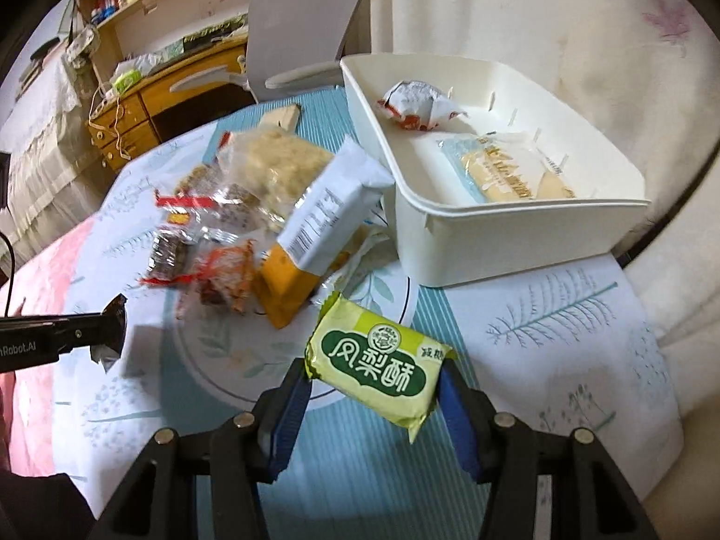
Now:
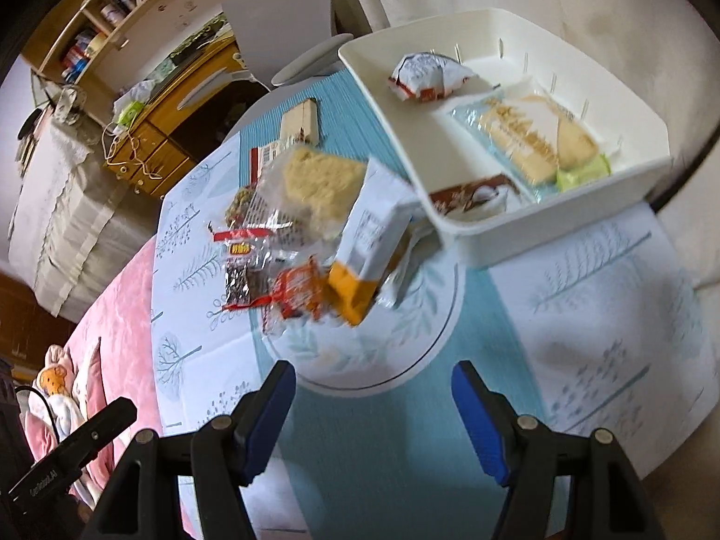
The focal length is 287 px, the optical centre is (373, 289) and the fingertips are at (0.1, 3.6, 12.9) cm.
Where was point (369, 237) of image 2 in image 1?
[322, 218]
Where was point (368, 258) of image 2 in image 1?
[314, 243]
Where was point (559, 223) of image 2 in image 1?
[527, 254]
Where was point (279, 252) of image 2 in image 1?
[217, 231]
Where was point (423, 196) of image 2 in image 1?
[397, 179]
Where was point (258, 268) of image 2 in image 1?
[190, 241]
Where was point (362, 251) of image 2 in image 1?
[309, 234]
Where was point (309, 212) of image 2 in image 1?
[264, 189]
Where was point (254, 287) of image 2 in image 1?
[180, 263]
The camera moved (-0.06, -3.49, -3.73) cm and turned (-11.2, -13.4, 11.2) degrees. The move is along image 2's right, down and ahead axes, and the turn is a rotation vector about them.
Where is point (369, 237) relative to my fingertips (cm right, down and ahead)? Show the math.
Same point in image 1: (322, 218)
Lens distortion: small
Corrected for the turn = (322, 218) rotated by (11.2, 13.4, -11.2) degrees = (369, 162)
Shift in y = 162 - 237 = -75 px
Pixels from centre = 162 - 289 = -127 px
Depth = (focal length * move down - pixels from centre * move ahead) / shift = (287 * (-3.49) - (-127) * (-3.73)) / (-75) = (-1001.63 - 473.71) / (-75) = -1475.34 / (-75) = 19.7 cm
Right of the camera = (x - centre x) * depth / focal length = (369 - 373) * 19.7 / 287 = -0.3 cm
Down from the camera = (y - centre y) * depth / focal length = (237 - 289) * 19.7 / 287 = -3.6 cm
Offset = (right, down, depth) - fingertips = (-0.3, -3.6, 19.7) - (0.1, 3.6, 12.9) = (-0.4, -7.2, 6.8) cm
If I closed now, would that point be between the fingertips? no
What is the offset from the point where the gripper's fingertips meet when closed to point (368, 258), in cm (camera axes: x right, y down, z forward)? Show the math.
Same point in image 1: (314, 243)
Lens distortion: small
Corrected for the turn = (314, 243) rotated by (11.2, 13.4, -11.2) degrees = (367, 191)
Shift in y = 191 - 258 = -67 px
Pixels from centre = 191 - 289 = -98 px
Depth = (focal length * move down - pixels from centre * move ahead) / shift = (287 * (-3.49) - (-98) * (-3.73)) / (-67) = (-1001.63 - 365.54) / (-67) = -1367.17 / (-67) = 20.4 cm
Right of the camera = (x - centre x) * depth / focal length = (368 - 373) * 20.4 / 287 = -0.4 cm
Down from the camera = (y - centre y) * depth / focal length = (258 - 289) * 20.4 / 287 = -2.2 cm
Offset = (right, down, depth) - fingertips = (-0.4, -2.2, 20.4) - (0.1, 3.6, 12.9) = (-0.5, -5.8, 7.5) cm
If I closed now, would that point be between the fingertips? no
